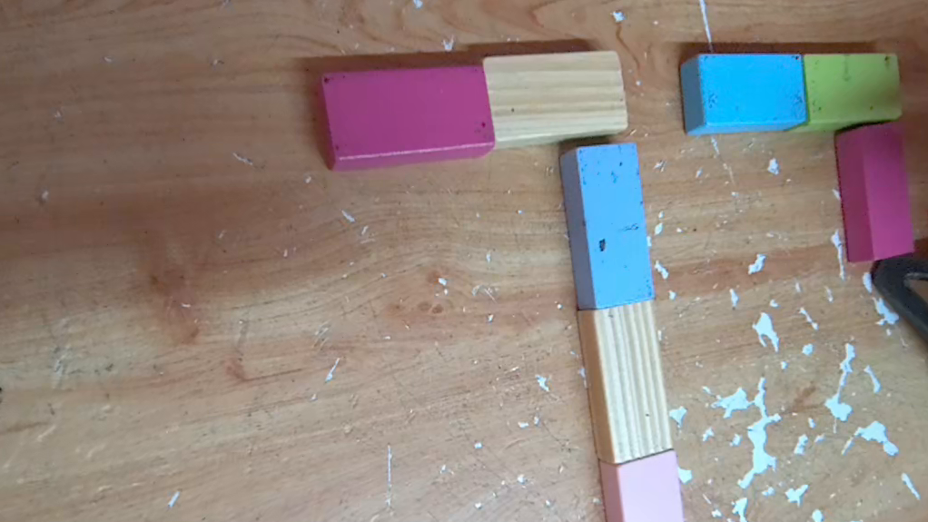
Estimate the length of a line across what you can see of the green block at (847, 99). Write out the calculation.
Physical span ≈ 3.2 cm
Endpoints: (847, 54), (847, 127)
Span in pixels = 127 - 54 = 73 px
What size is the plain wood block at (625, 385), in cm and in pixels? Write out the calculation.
Physical span ≈ 5.9 cm
Endpoints: (614, 307), (636, 459)
Span in pixels = sqrt((636 - 614)^2 + (459 - 307)^2) = 154 px
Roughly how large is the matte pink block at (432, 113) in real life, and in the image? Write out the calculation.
Physical span ≈ 5.9 cm
Endpoints: (328, 122), (490, 109)
Span in pixels = sqrt((490 - 328)^2 + (122 - 109)^2) = 163 px
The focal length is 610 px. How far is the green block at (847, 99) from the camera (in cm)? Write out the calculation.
Depth = focal length * physical span / span in pixels = 610 * 3.2 / 73 = 26.7 cm
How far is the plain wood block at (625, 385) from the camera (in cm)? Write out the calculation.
Depth = focal length * physical span / span in pixels = 610 * 5.9 / 154 = 23.4 cm
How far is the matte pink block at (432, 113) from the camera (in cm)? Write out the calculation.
Depth = focal length * physical span / span in pixels = 610 * 5.9 / 163 = 22.1 cm
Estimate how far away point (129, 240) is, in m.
0.200
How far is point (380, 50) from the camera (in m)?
0.226
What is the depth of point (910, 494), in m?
0.325
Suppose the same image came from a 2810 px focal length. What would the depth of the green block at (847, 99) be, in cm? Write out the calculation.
Depth = focal length * physical span / span in pixels = 2810 * 3.2 / 73 = 123.2 cm
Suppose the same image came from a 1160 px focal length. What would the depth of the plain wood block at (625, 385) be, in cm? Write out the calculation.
Depth = focal length * physical span / span in pixels = 1160 * 5.9 / 154 = 44.4 cm
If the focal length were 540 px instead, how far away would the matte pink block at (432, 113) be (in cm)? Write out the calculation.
Depth = focal length * physical span / span in pixels = 540 * 5.9 / 163 = 19.5 cm
